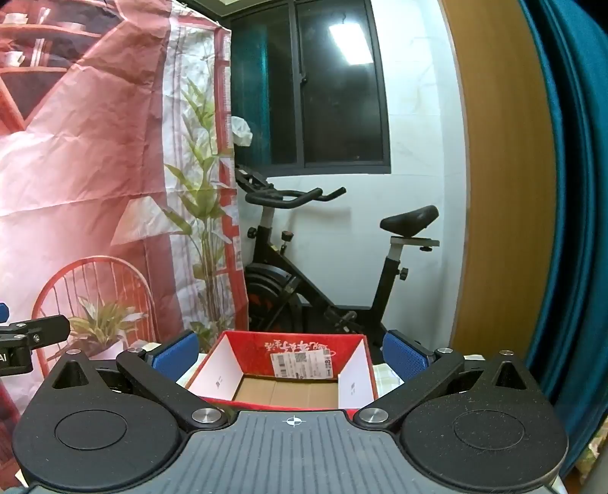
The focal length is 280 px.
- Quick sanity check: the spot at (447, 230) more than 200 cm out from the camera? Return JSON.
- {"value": false}
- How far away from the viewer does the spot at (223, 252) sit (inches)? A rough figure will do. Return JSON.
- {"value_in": 43}
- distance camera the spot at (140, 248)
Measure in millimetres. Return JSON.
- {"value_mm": 735}
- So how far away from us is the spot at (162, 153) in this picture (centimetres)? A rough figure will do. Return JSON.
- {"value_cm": 77}
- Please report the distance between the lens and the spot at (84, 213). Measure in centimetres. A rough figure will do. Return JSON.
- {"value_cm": 55}
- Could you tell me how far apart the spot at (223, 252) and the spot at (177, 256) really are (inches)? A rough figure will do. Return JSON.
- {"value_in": 10}
